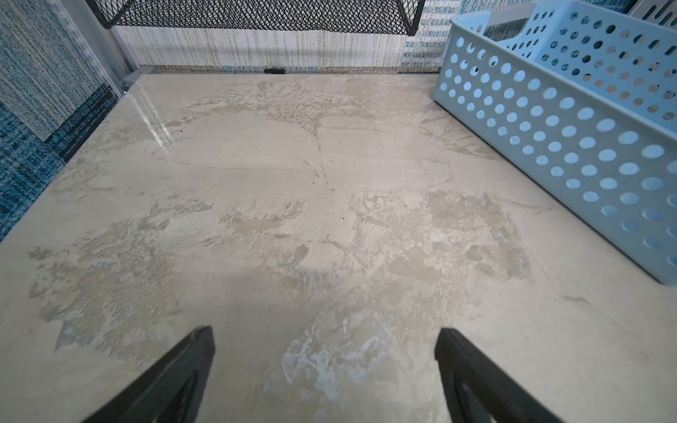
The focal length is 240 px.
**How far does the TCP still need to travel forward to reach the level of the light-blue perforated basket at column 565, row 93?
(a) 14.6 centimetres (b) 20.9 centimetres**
(a)

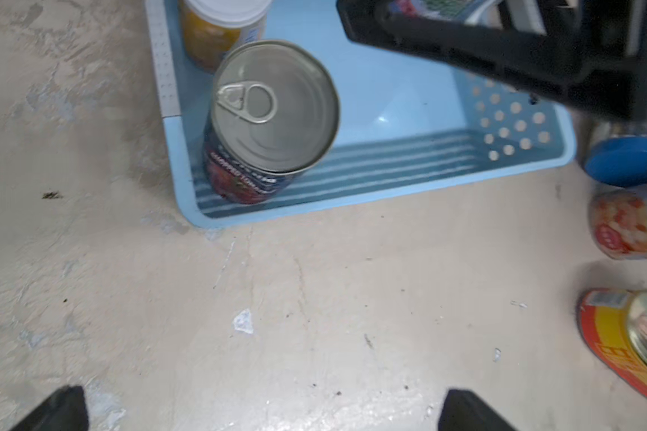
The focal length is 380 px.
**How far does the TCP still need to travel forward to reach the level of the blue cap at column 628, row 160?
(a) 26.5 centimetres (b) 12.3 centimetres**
(a)

